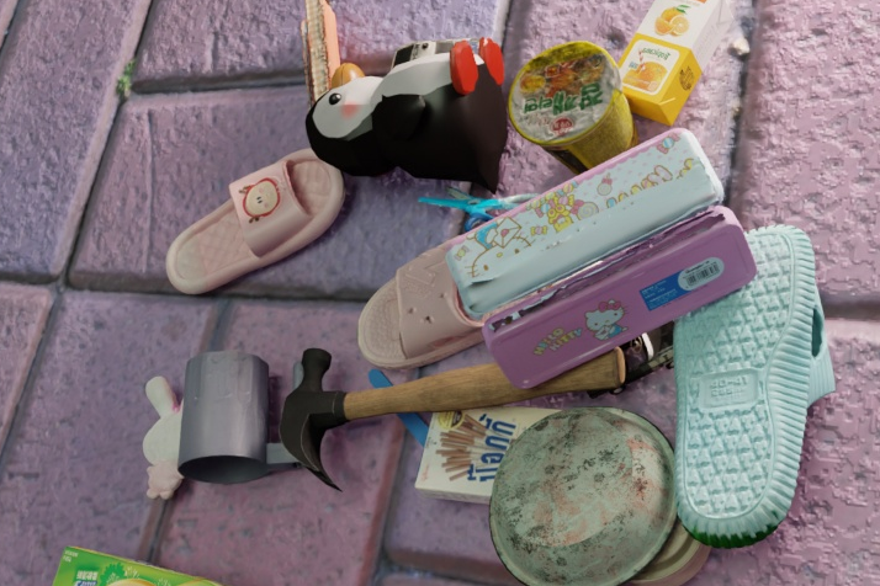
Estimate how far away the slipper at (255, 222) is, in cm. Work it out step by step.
Edge pixels: (166, 267), (343, 178)
Actual size across the line of sight ≈ 20.2 cm
Apparent size = sqrt((343 - 166)^2 + (267 - 178)^2) = 198 px
Focal length ≈ 1130 px
Distance from the camera = focal length * actual size / apparent size = 1130 * 20.2 / 198 = 115.3 cm
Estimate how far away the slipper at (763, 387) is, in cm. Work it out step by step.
Edge pixels: (748, 231), (754, 544)
Actual size across the line of sight ≈ 23.7 cm
Apparent size = sqrt((754 - 748)^2 + (544 - 231)^2) = 313 px
Distance from the camera = focal length * actual size / apparent size = 1130 * 23.7 / 313 = 85.6 cm
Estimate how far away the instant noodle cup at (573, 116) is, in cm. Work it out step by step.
Edge pixels: (545, 50), (601, 163)
Actual size across the line of sight ≈ 11.0 cm
Apparent size = sqrt((601 - 545)^2 + (163 - 50)^2) = 126 px
Distance from the camera = focal length * actual size / apparent size = 1130 * 11.0 / 126 = 98.7 cm
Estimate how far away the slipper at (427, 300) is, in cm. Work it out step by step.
Edge pixels: (472, 232), (367, 360)
Actual size across the line of sight ≈ 14.6 cm
Apparent size = sqrt((472 - 367)^2 + (360 - 232)^2) = 166 px
Distance from the camera = focal length * actual size / apparent size = 1130 * 14.6 / 166 = 99.4 cm
